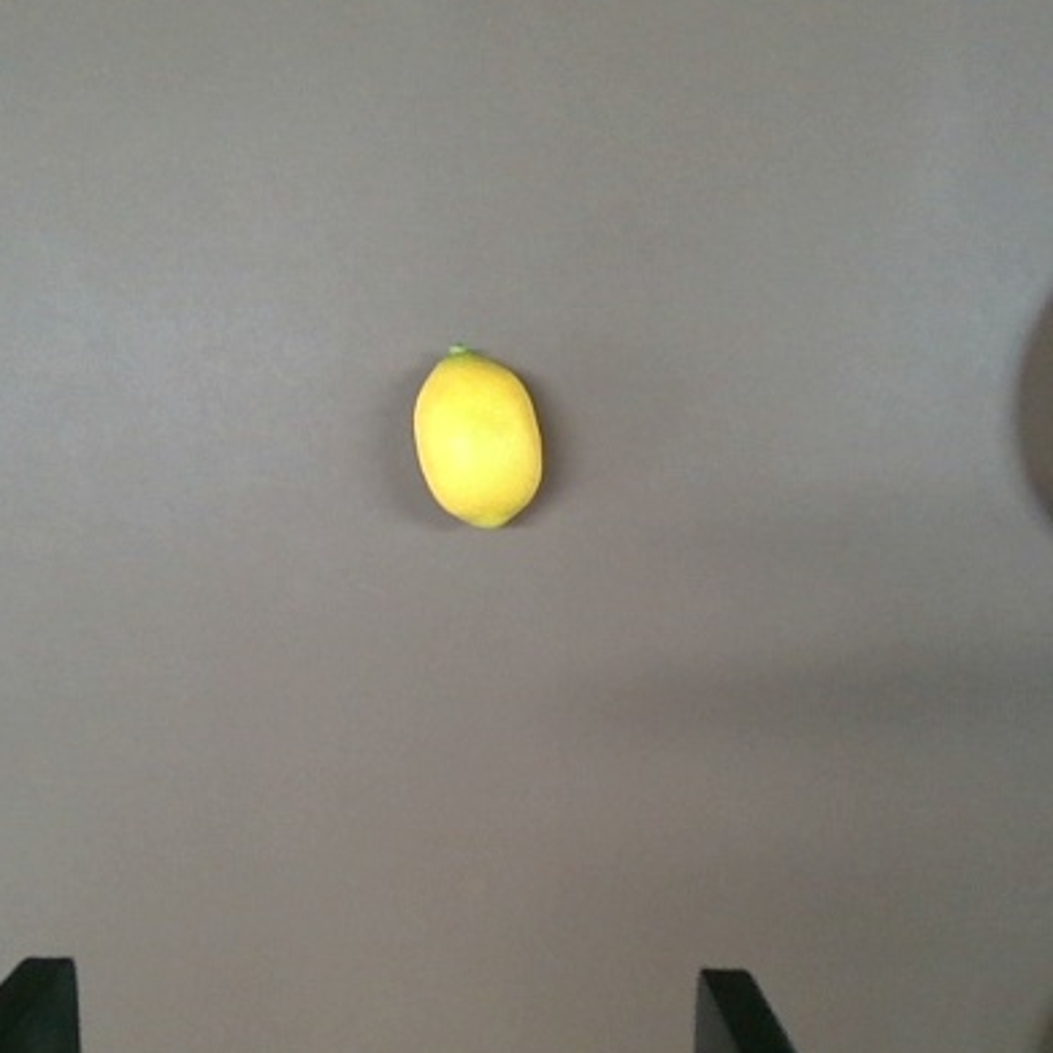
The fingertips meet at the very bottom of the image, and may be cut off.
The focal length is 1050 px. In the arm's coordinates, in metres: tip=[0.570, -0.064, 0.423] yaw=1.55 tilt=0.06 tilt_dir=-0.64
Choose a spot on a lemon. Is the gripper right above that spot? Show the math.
Lemon: pixel (480, 442)
Where the gripper would land: (465, 626)
Error right in the picture ≈ 0.010 m
Error up in the picture ≈ 0.100 m
Picture right, in the arm's axes = (cos(yaw), sin(yaw)) = (cos(1.55), sin(1.55)) = (0.021, 1.000)
Picture up, in the arm's axes = (-sin(yaw), cos(yaw)) = (-1.000, 0.021)
Move = error right * picture right + error up * picture up = 0.010 * (0.021, 1.000) + 0.100 * (-1.000, 0.021) = (-0.100, 0.012) m
Goal = tip + move = (0.570, -0.064) + (-0.100, 0.012) = (0.470, -0.052) m
Length of the move = sqrt((-0.100)^2 + 0.012^2) = 0.101 m
Lined up (within 0.02 m)? 0.101 >= 0.02, so no
